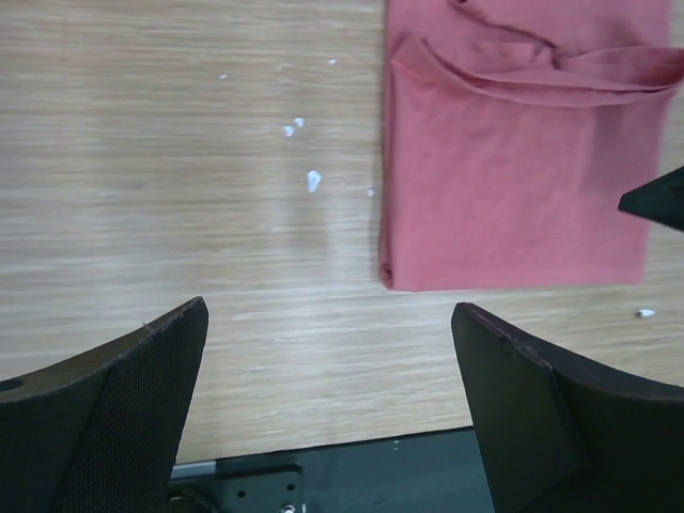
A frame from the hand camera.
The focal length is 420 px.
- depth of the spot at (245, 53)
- 11.9 in
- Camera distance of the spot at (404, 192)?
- 12.9 in
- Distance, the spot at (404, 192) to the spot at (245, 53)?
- 6.1 in
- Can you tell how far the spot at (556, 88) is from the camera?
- 13.4 in
